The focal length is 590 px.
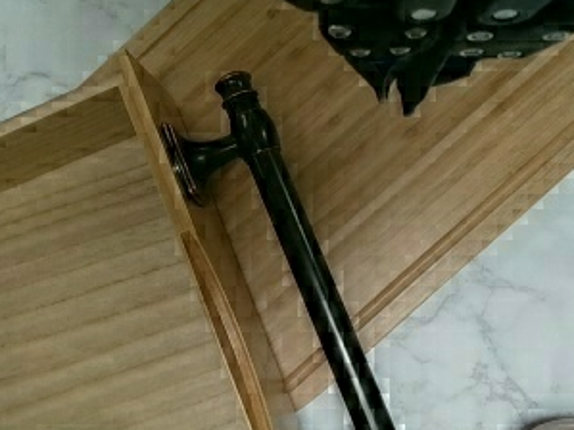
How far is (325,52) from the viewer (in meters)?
0.442

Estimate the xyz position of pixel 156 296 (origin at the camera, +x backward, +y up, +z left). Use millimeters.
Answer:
(-421, -58, 92)

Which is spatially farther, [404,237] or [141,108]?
[404,237]

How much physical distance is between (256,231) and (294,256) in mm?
82

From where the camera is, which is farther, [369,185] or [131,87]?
[369,185]

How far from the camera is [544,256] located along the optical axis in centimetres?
42.6

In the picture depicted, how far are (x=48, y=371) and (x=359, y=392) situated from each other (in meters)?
0.225

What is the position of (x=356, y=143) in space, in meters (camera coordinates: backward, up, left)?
(-0.433, 0.053, -0.051)

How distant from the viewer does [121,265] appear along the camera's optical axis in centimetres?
42.4

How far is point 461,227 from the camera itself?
0.423 metres

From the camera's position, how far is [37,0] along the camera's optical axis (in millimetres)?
492

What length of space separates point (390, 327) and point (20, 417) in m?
0.269

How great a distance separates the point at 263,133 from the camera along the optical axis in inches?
14.58

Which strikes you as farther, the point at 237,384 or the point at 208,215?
the point at 208,215

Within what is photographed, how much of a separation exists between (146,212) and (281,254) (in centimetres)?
10.1

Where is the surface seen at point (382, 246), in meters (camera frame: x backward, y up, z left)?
(-0.424, -0.023, -0.069)

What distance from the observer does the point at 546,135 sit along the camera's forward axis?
1.391 ft

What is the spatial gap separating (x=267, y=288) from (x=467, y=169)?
16.7cm

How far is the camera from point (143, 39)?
468 mm

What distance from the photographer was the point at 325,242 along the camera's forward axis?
16.79 inches

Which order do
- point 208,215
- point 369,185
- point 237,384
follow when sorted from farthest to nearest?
point 369,185
point 208,215
point 237,384

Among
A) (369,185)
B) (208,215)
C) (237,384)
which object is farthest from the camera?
(369,185)

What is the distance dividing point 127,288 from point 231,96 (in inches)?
6.17
